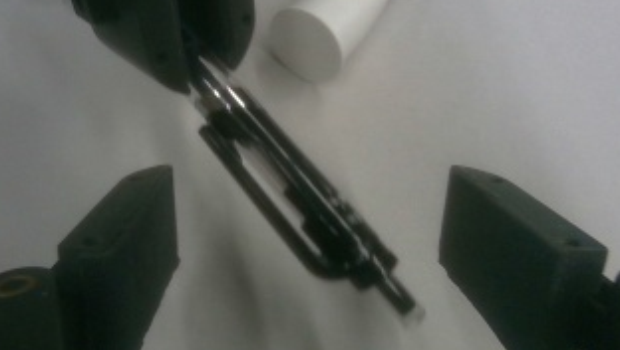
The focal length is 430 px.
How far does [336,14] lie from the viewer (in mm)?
129

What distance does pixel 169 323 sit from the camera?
11.0 centimetres

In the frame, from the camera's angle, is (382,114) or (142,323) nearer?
(142,323)

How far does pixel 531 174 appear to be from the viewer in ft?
0.519

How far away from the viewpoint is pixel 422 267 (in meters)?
0.134

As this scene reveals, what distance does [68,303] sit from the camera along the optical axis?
0.058m

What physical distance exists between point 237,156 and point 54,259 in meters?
0.060

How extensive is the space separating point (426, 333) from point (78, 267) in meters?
0.101

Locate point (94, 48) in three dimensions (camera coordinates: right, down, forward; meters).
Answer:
(-0.070, -0.041, 0.133)

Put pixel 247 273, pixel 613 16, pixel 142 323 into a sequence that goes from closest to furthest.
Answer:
pixel 142 323 → pixel 247 273 → pixel 613 16

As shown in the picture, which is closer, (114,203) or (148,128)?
(114,203)

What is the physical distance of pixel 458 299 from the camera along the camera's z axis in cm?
13.4

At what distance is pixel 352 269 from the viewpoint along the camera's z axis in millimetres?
89

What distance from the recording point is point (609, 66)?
0.621 ft

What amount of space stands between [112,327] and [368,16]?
4.69 inches

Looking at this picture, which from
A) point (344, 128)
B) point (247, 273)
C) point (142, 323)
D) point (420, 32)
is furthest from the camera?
point (420, 32)

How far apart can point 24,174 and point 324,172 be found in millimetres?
88

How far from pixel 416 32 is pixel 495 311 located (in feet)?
0.395

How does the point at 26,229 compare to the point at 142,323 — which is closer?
the point at 142,323

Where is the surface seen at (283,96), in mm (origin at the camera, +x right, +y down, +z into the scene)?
(-9, -26, 144)

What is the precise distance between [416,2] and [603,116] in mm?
85

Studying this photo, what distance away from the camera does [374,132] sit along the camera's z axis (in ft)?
0.486

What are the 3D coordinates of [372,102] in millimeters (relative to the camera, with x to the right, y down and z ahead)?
(21, -25, 152)
